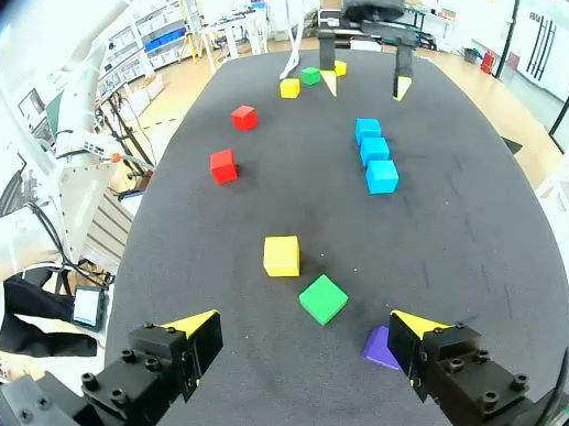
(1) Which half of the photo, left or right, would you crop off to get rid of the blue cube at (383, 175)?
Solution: Right.
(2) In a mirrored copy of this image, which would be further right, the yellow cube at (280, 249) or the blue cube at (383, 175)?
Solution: The yellow cube.
